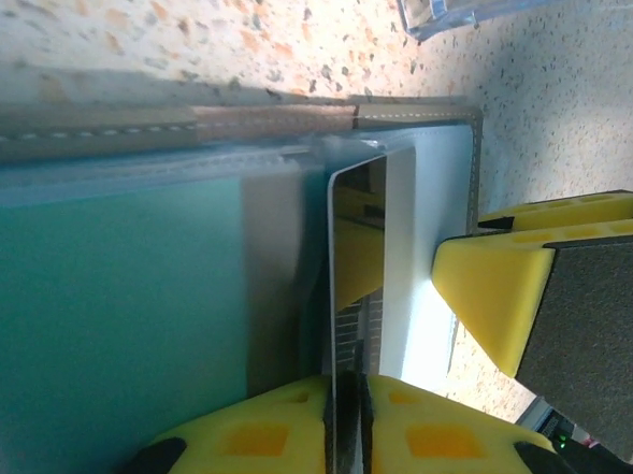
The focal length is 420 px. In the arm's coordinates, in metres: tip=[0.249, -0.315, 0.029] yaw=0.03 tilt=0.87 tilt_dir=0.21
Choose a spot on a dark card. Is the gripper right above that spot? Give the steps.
Dark card: pixel (357, 297)
Going straight down, the gripper lands at: (314, 375)
Offset right in the picture: about 0.014 m
Offset up in the picture: about 0.017 m
Picture right, in the arm's axes = (cos(yaw), sin(yaw)) = (cos(0.03), sin(0.03)) = (1.000, 0.030)
Picture up, in the arm's axes = (-sin(yaw), cos(yaw)) = (-0.030, 1.000)
Move = offset right * picture right + offset up * picture up = 0.014 * (1.000, 0.030) + 0.017 * (-0.030, 1.000) = (0.013, 0.017) m
Goal = tip + move = (0.249, -0.315) + (0.013, 0.017) = (0.262, -0.298) m
Distance to move = sqrt(0.013^2 + 0.017^2) = 0.021 m
Lined up (within 0.02 m)? 0.021 >= 0.02, so no
